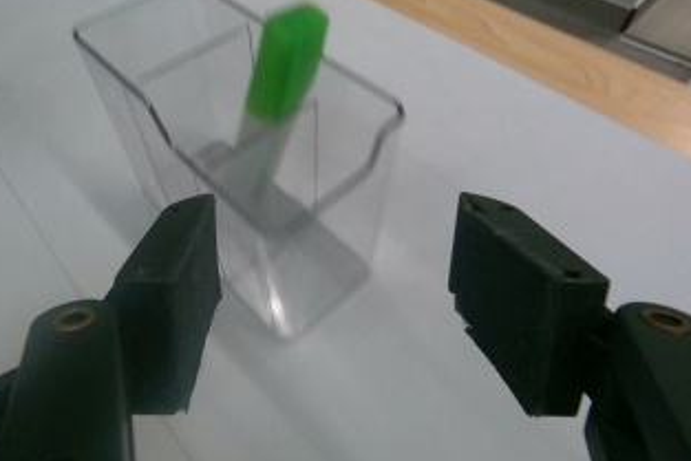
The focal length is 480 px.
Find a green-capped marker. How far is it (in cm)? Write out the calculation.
Pixel: (294, 27)
Endpoints: (274, 119), (301, 3)
Size in pixels = √((301 - 274)² + (119 - 3)²) = 119 px
True size ≈ 4.2 cm
Distance = focal length × true size / size in pixels = 480 × 4.2 / 119 = 16.9 cm
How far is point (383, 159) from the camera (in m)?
0.165
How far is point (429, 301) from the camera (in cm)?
22.4
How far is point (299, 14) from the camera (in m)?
0.159
